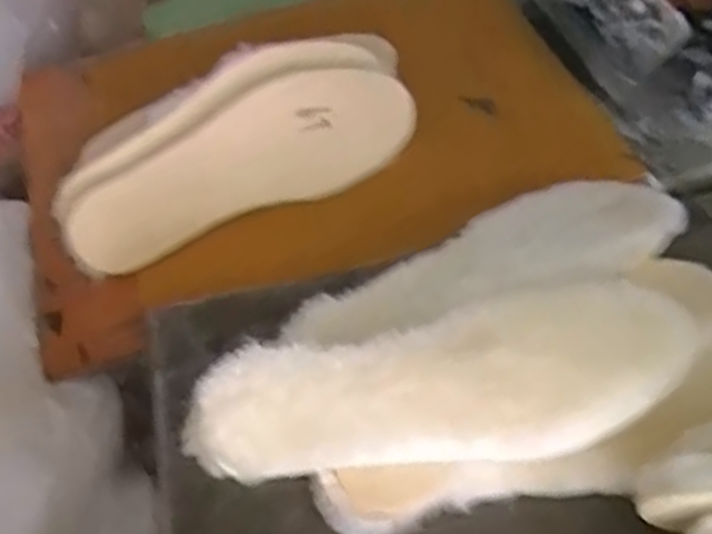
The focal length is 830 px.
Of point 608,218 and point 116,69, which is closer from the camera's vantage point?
point 608,218

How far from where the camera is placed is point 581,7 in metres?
0.70

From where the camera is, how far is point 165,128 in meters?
0.65

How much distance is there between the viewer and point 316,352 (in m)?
0.48

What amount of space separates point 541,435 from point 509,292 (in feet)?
0.29

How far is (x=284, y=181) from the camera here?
667mm

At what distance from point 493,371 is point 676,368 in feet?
0.34

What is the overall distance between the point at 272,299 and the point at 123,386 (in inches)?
5.43

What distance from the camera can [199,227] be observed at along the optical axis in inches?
25.88

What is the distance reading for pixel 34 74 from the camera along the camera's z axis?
2.658 ft

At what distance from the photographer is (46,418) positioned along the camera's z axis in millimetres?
564

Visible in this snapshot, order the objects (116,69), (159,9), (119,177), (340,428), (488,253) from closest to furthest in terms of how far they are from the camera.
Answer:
(340,428), (488,253), (119,177), (116,69), (159,9)

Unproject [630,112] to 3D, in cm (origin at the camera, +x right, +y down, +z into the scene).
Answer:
(23.1, -13.0, 68.7)

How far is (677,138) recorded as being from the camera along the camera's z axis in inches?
26.85

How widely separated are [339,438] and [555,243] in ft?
0.61

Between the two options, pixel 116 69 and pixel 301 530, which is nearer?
pixel 301 530

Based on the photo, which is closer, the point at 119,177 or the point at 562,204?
the point at 562,204

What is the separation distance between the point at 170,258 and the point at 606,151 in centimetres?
36.7

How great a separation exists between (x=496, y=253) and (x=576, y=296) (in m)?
0.06

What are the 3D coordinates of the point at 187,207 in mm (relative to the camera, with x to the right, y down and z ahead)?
(-131, -47, 649)

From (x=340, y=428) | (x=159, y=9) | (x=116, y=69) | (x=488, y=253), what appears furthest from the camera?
(x=159, y=9)

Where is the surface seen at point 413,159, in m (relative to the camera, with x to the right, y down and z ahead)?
(0.047, -0.087, 0.672)

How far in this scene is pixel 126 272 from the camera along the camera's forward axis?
25.31 inches
